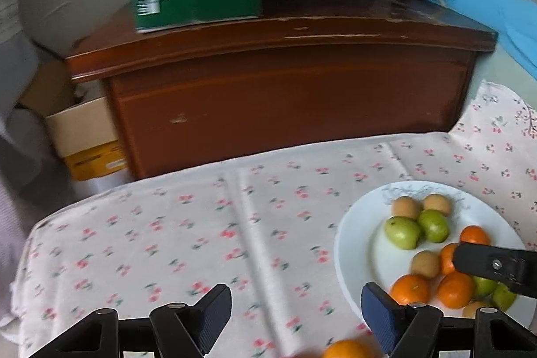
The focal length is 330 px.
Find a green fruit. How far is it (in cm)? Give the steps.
Location: (402, 231)
Endpoints: (395, 246), (408, 217)
Size in the image = √((408 - 395)² + (246 - 217)²) = 32 px
True size ≈ 2.8 cm
Distance from the camera = focal length × true size / size in the image = 330 × 2.8 / 32 = 28.9 cm
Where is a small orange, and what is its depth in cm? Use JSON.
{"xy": [456, 289], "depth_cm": 23.7}
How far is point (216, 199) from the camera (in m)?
0.337
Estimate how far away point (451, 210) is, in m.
0.327
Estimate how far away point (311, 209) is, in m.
0.332
